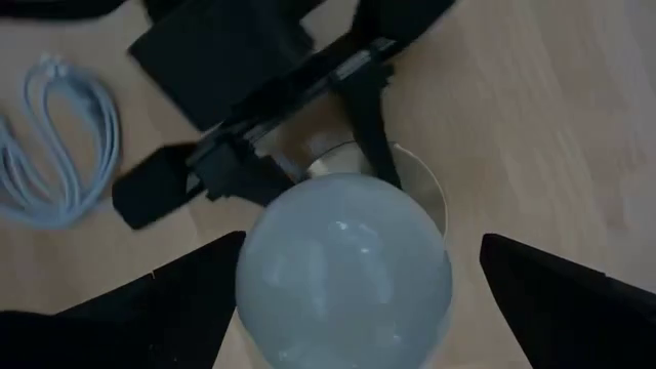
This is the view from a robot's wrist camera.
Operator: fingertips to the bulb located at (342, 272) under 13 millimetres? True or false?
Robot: False
